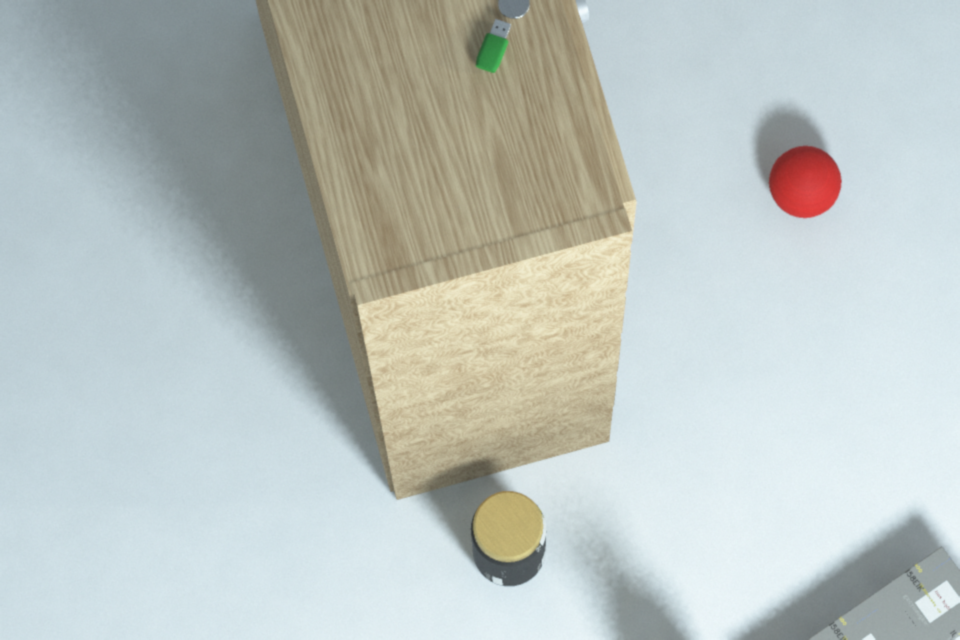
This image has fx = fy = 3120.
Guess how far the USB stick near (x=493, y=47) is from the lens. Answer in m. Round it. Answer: About 2.2 m from the camera.
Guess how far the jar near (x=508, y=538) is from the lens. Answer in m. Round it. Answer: About 2.7 m from the camera.
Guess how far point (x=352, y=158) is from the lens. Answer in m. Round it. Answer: About 2.2 m from the camera.
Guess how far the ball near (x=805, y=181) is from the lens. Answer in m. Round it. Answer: About 2.8 m from the camera.
